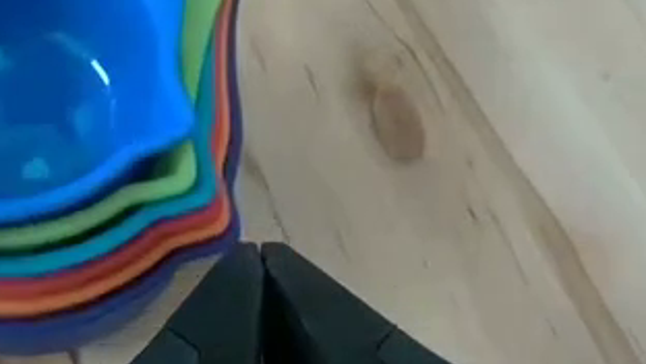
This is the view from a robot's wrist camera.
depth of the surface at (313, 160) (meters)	0.20
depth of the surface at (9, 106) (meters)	0.12
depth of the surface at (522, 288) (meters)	0.20
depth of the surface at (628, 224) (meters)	0.22
